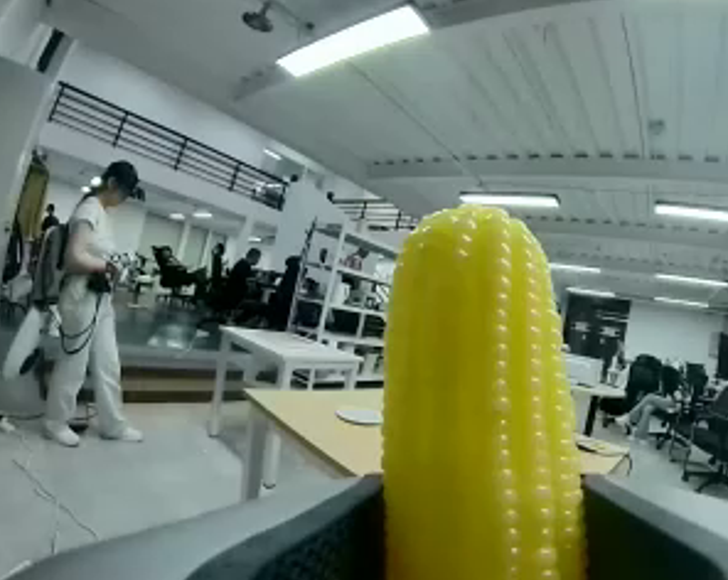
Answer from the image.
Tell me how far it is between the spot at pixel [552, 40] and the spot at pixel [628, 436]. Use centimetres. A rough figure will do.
458cm
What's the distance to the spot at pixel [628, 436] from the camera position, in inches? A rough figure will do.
147in
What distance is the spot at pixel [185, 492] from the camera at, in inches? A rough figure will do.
73in
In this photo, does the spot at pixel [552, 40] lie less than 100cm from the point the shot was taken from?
No
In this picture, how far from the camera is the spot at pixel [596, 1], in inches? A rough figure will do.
48in
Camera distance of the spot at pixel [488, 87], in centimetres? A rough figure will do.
251cm
